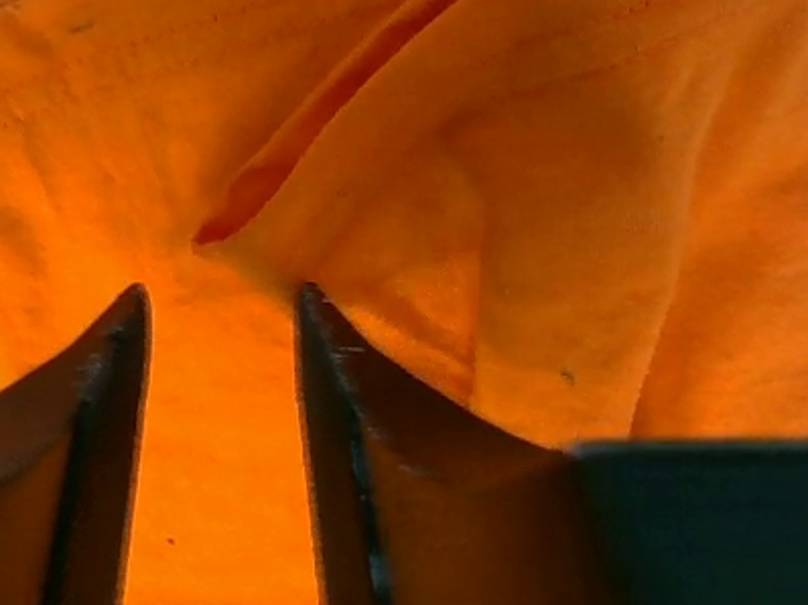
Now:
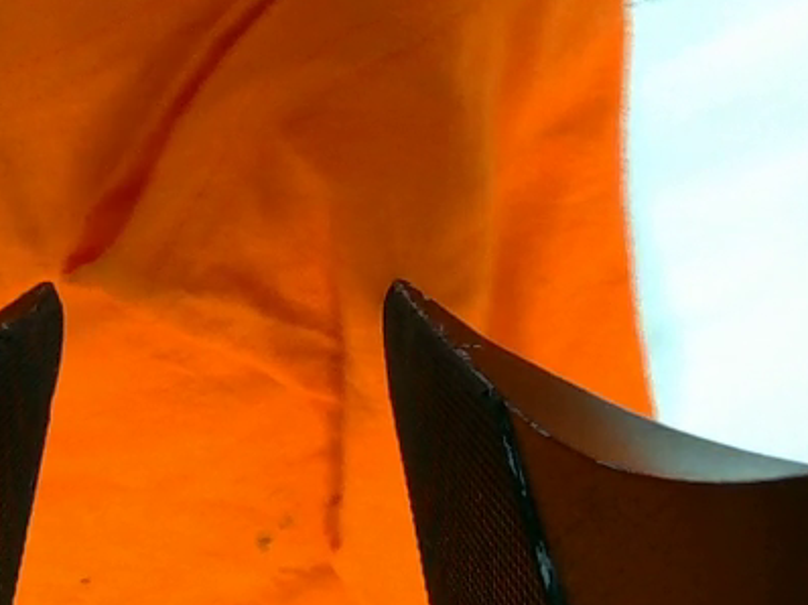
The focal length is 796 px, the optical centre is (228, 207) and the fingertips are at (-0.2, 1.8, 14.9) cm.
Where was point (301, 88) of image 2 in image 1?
[474, 95]
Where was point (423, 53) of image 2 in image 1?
[623, 77]
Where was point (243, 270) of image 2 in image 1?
[379, 275]
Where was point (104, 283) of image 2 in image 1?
[231, 263]
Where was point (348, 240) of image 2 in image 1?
[499, 265]
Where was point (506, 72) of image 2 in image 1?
[726, 112]
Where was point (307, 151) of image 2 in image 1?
[470, 163]
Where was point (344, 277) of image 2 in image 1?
[487, 303]
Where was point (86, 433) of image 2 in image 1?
[194, 401]
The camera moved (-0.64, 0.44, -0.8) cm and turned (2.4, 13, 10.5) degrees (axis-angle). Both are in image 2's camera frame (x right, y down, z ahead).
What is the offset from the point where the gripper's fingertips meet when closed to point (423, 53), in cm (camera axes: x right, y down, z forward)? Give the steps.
Match in image 1: (623, 77)
Lens distortion: small, but the parallax is too slight for a reliable depth
Depth ≈ 14.6 cm
Right of the camera = (x − centre x) × depth / focal length = (423 − 228) × 14.6 / 796 = 3.6 cm
Down from the camera = (y − centre y) × depth / focal length = (53 − 207) × 14.6 / 796 = -2.8 cm
Offset = (right, down, depth) − fingertips = (3.6, -2.8, 14.6) − (-0.2, 1.8, 14.9) = (3.8, -4.6, -0.3) cm
Would the fingertips close on that exact spot? no
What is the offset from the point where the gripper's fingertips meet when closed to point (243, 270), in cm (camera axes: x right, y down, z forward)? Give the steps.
Match in image 1: (379, 275)
Lens distortion: small
Without the rotation = (379, 275) rotated by (-2.4, -13, -10.5) degrees = (211, 295)
Parallax in x = 211 − 243 = -32 px
Pixels from centre = 211 − 228 = -17 px
Depth = (focal length × move right − pixels from centre × move ahead) / parallax = (796 × (-0.64) − (-17) × (-0.8)) / (-32) = (-509.44 − 13.6) / (-32) = -523.04 / (-32) = 16.3 cm
Right of the camera = (x − centre x) × depth / focal length = (243 − 228) × 16.3 / 796 = 0.3 cm
Down from the camera = (y − centre y) × depth / focal length = (270 − 207) × 16.3 / 796 = 1.3 cm
Offset = (right, down, depth) − fingertips = (0.3, 1.3, 16.3) − (-0.2, 1.8, 14.9) = (0.5, -0.5, 1.4) cm
Would the fingertips close on that exact spot? maybe
